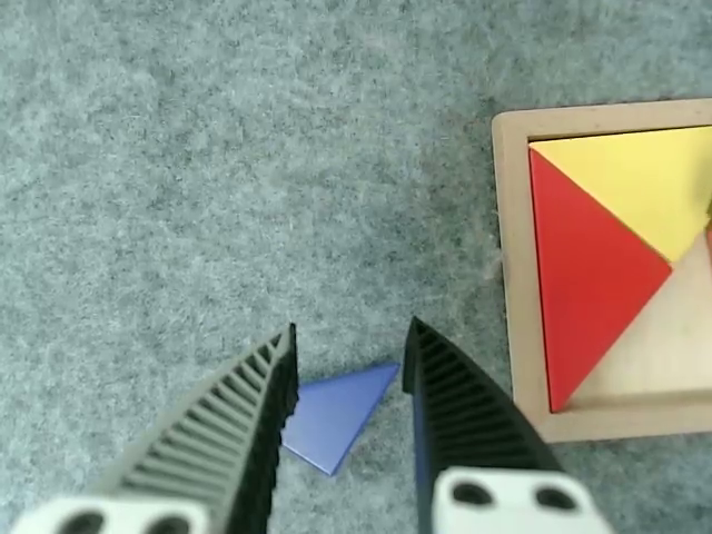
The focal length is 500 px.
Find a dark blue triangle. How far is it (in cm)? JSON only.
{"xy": [335, 415], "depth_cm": 17.5}
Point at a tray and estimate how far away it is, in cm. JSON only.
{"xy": [511, 256], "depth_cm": 18.0}
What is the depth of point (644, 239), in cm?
17.4
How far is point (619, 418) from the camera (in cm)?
18.0
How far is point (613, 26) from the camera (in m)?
0.174
